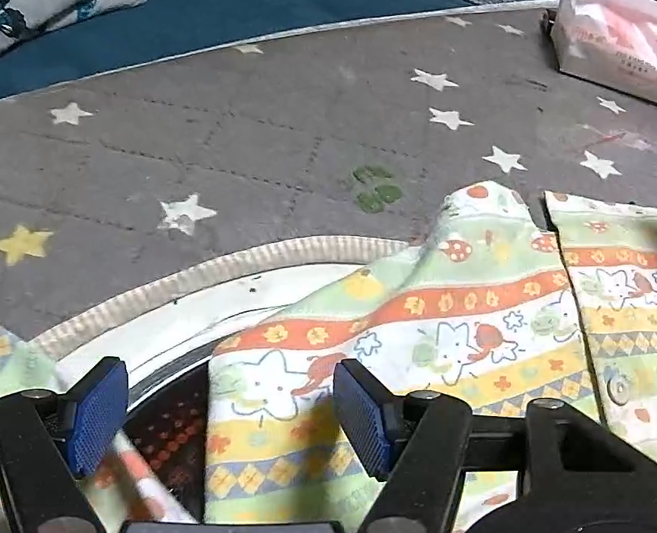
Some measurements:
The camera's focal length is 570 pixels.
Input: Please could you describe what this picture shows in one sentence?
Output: A black gripper with blue pads is over a colourful cartoon-print cloth that lies partly across a round opening with a pale rim, with grey quilted fabric and a pink and white package behind it.
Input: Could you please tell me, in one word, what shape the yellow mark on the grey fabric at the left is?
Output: Star
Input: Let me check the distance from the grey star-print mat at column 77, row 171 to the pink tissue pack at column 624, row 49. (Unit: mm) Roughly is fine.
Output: 400mm
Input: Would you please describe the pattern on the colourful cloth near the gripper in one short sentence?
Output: It has bands of green, orange, white and yellow with cartoon animals, flowers and diamond shapes.
